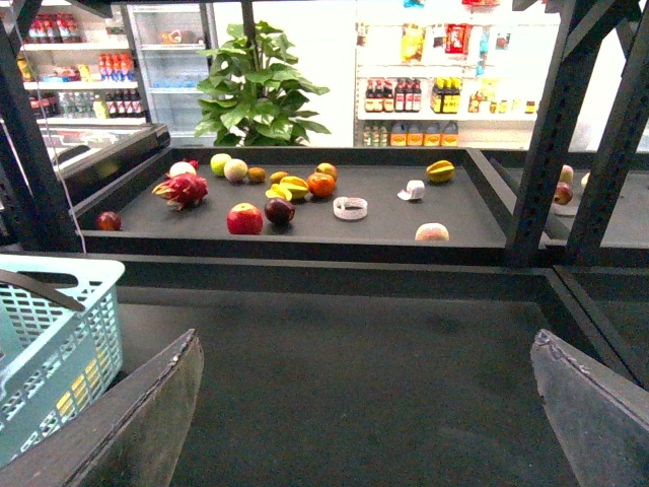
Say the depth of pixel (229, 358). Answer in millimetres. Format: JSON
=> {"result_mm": 696}
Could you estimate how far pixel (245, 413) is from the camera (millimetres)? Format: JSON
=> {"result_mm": 601}
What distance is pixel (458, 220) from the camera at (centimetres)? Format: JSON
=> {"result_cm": 113.1}
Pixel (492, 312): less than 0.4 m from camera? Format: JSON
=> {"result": false}
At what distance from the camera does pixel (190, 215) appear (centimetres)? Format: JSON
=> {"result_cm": 119.3}
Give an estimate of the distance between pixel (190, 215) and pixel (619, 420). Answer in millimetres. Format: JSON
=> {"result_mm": 1215}
